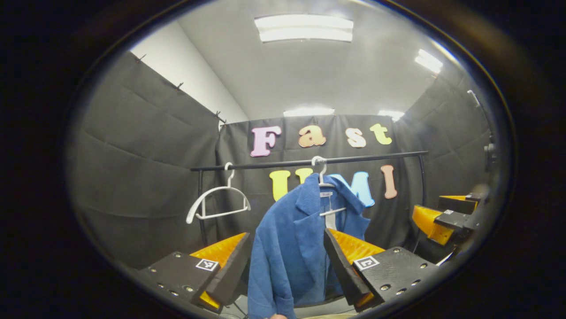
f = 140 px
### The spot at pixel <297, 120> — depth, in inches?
50.4 inches.

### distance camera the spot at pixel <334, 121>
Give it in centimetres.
Close to 117.5 centimetres.

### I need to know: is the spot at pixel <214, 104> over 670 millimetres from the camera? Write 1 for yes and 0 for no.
1

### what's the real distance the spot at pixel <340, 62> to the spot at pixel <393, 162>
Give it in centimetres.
Straight line: 175.5 centimetres.

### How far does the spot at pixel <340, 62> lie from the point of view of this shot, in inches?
56.7 inches.

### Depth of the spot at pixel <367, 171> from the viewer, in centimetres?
It's about 88.2 centimetres away.

